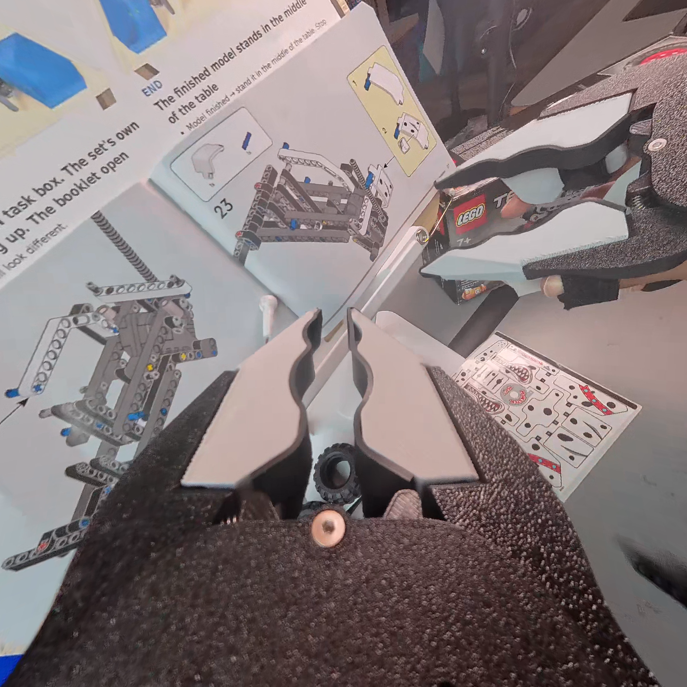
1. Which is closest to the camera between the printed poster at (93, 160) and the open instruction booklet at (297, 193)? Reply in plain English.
The closer one is the printed poster.
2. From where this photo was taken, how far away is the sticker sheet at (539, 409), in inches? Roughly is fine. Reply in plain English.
About 11 in.
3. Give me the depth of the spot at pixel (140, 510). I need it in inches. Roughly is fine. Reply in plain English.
Approximately 2 in.
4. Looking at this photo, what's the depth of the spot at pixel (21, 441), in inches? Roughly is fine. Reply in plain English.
It's about 5 in away.
